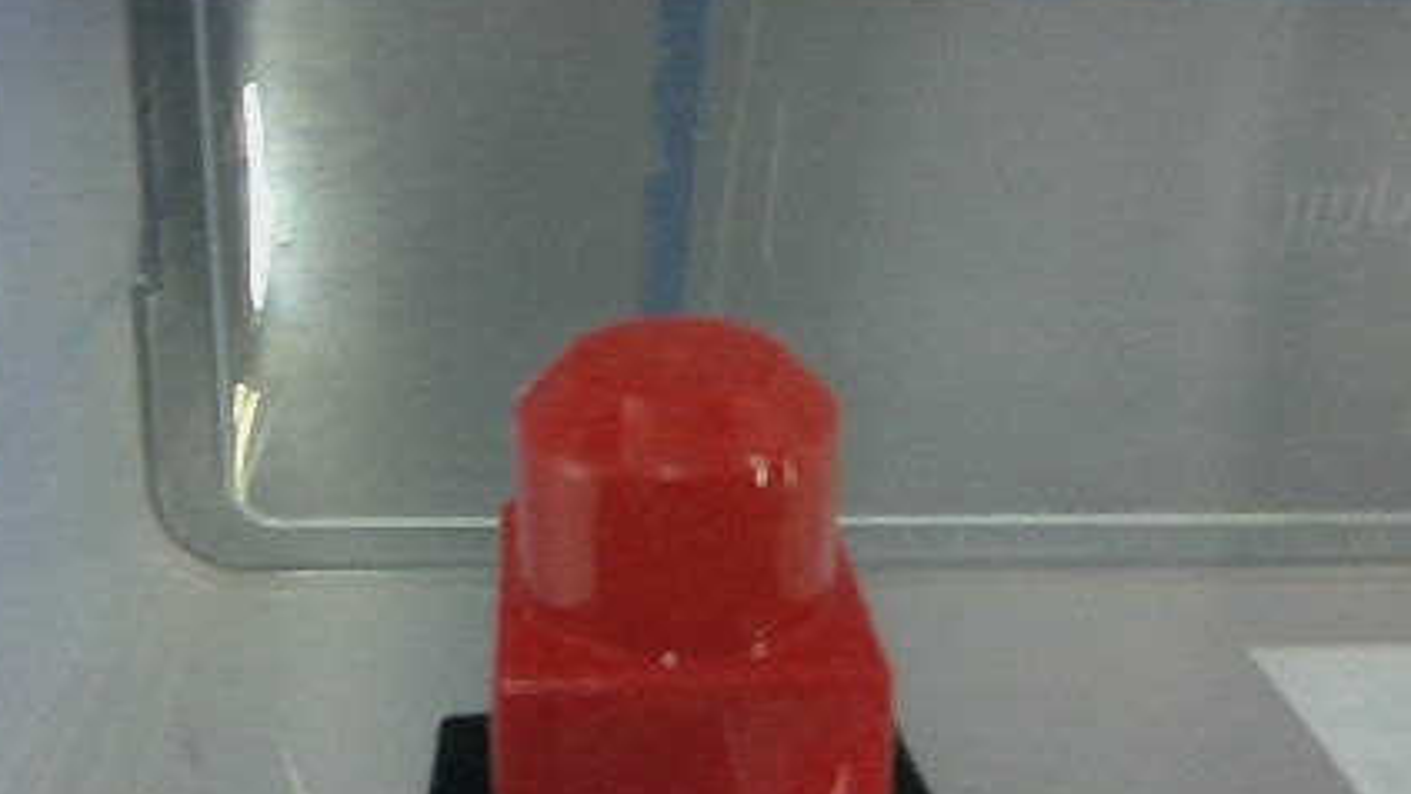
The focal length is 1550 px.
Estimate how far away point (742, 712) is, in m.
0.116
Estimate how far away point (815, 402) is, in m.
0.125
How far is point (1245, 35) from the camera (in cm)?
30.9
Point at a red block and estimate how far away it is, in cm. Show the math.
Pixel: (695, 678)
Edges: (498, 683), (892, 683)
Span in the image = 892 - 498 = 394 px
Actual span ≈ 3.0 cm
Distance from the camera = focal length × actual span / span in the image = 1550 × 3.0 / 394 = 11.8 cm
